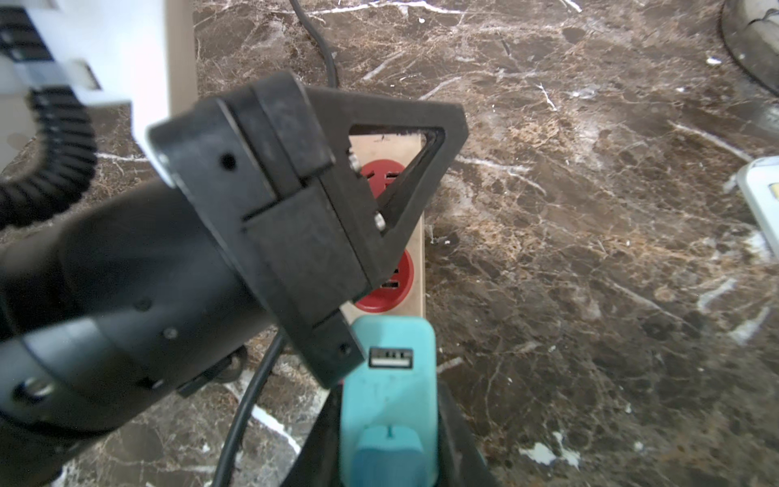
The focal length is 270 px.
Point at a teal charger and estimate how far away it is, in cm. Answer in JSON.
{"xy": [388, 452], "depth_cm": 6.4}
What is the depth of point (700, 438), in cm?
11.7
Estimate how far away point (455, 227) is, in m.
0.169
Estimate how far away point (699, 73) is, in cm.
17.7
